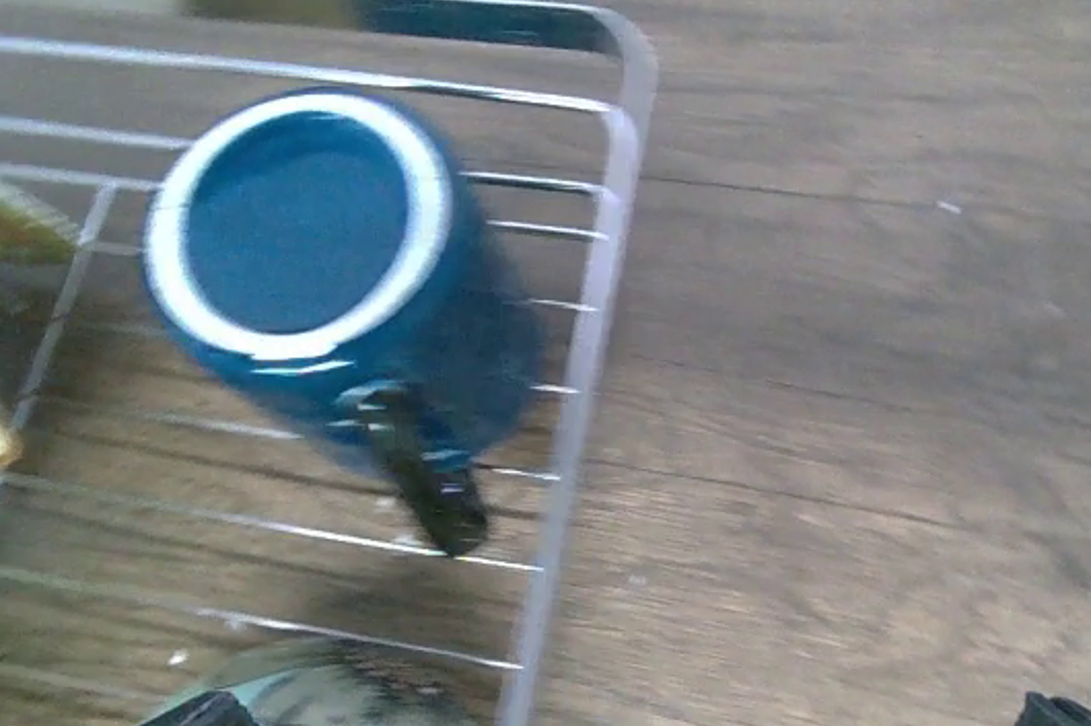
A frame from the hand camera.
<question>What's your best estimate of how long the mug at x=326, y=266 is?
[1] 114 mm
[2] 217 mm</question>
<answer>1</answer>
